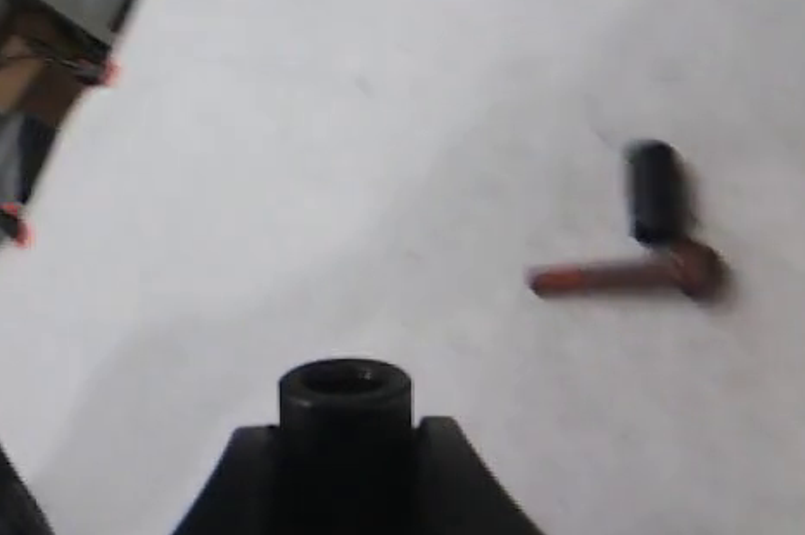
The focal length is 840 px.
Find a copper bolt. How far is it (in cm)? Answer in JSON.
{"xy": [690, 268], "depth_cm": 25.6}
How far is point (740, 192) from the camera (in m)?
0.262
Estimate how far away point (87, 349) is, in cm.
42.4
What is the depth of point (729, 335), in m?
0.252
